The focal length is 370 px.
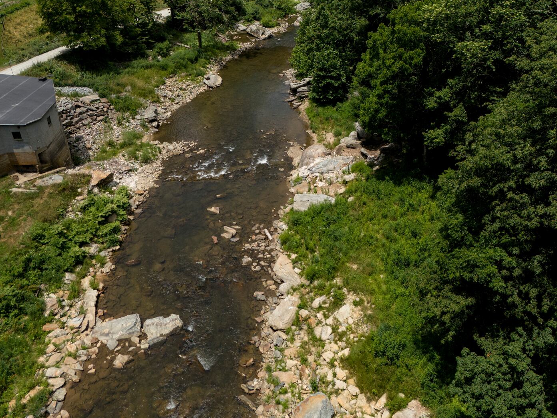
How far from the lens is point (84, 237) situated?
24.3 m

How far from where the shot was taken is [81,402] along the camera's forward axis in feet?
55.4

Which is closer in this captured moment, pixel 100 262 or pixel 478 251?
pixel 478 251

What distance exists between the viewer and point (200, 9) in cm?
5352

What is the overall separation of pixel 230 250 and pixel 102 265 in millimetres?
8271

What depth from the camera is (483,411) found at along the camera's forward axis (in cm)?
1275

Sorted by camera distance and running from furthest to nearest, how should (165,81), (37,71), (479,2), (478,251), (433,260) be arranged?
(165,81) → (37,71) → (479,2) → (433,260) → (478,251)

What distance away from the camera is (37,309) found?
20043 millimetres

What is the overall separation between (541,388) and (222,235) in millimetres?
18843

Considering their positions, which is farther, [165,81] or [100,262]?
[165,81]

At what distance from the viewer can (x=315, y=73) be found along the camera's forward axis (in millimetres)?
38886

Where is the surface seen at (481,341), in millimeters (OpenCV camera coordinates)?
(7790, 5088, 14385)

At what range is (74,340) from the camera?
1931 cm

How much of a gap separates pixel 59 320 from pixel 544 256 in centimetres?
2327

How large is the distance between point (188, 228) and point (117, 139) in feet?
48.8

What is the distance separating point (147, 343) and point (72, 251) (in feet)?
28.3

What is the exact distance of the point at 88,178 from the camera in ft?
93.3

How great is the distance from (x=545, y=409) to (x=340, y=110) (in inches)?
1198

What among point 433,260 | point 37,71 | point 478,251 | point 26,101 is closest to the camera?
point 478,251

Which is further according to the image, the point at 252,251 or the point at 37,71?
the point at 37,71

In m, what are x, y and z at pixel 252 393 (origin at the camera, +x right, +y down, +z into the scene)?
(-1.24, 8.71, 17.34)

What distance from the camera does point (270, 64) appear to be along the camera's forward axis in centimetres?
5270

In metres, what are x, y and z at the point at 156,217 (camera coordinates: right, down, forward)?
(-9.15, 0.60, 27.38)
